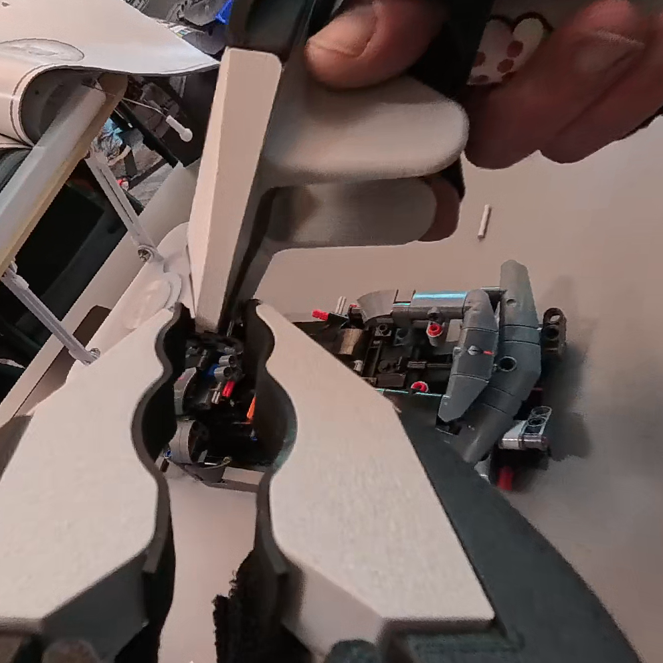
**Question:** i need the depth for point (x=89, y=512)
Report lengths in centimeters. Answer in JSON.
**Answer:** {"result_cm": 6.9}

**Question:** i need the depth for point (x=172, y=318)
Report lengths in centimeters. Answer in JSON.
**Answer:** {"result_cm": 11.8}

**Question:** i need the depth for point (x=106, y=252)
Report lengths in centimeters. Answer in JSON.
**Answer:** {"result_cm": 130.3}

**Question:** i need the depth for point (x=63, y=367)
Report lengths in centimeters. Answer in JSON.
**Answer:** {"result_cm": 56.3}

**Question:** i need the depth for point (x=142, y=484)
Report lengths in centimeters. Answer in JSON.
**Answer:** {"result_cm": 7.5}

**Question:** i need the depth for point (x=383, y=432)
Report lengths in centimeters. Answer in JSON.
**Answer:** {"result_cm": 9.3}

